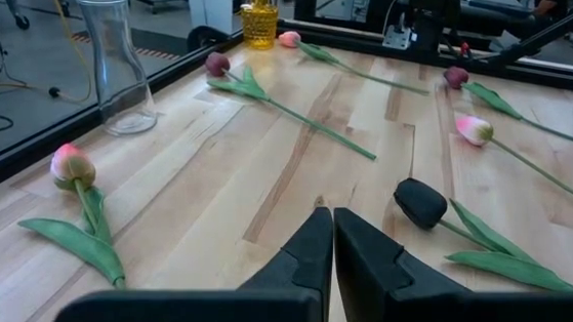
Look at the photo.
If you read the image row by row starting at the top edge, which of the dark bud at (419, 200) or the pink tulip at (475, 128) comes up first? the pink tulip
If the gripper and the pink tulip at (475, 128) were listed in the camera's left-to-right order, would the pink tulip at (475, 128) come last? yes
